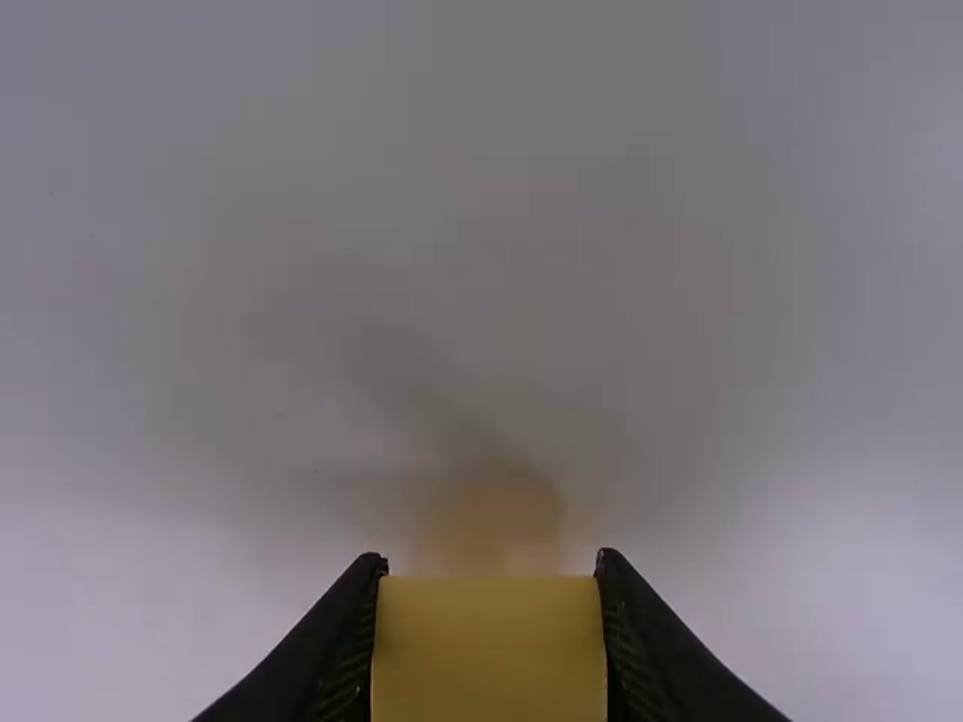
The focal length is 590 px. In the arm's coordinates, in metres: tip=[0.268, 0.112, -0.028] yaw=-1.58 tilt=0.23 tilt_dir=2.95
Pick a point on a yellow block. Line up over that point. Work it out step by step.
Yellow block: at (491, 650)
Where the gripper would land: (487, 584)
Offset right in the picture: about 0.001 m
Offset up in the picture: about 0.005 m, after correcting for the viewing angle (in raw pixels, the point is below the landing spot)
Picture right, in the arm's axes = (cos(yaw), sin(yaw)) = (cos(-1.58), sin(-1.58)) = (-0.009, -1.000)
Picture up, in the arm's axes = (-sin(yaw), cos(yaw)) = (1.000, -0.009)
Move = offset right * picture right + offset up * picture up = 0.001 * (-0.009, -1.000) + 0.005 * (1.000, -0.009) = (0.005, -0.001) m
Goal = tip + move = (0.268, 0.112) + (0.005, -0.001) = (0.273, 0.111) m
Distance to move = sqrt(0.005^2 + (-0.001)^2) = 0.005 m
Lined up to begin with (within 0.02 m)? 0.005 < 0.02, so yes
